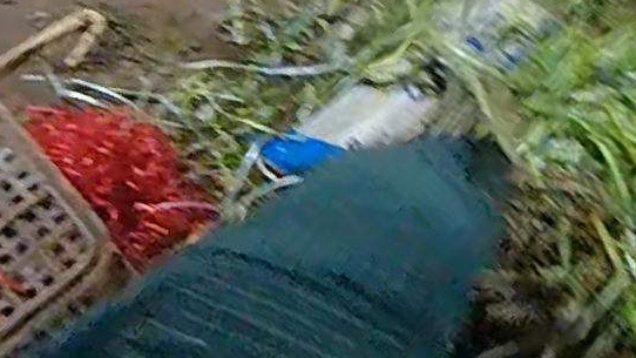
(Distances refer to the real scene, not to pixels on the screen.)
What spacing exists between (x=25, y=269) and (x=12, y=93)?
1.436 feet

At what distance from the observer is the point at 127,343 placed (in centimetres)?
41.0

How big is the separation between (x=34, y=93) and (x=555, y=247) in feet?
2.273

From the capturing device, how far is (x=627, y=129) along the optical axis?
0.634 m

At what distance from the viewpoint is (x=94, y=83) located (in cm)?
96.0

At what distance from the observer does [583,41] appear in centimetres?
79.6

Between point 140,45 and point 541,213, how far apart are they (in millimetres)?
609

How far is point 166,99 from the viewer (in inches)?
37.27

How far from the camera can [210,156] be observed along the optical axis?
2.927 ft

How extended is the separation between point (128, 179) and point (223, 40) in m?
0.268

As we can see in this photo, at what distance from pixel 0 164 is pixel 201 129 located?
1.073 feet

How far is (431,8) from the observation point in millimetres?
941

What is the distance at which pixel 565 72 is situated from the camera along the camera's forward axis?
75.7 cm

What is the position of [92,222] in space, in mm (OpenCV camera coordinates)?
(-190, 35, 607)

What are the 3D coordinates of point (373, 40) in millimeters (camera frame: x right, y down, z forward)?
(73, -184, 950)

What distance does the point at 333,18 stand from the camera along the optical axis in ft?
3.232

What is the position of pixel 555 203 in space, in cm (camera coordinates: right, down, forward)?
(20.1, 2.0, 61.7)

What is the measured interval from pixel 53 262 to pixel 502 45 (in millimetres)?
565
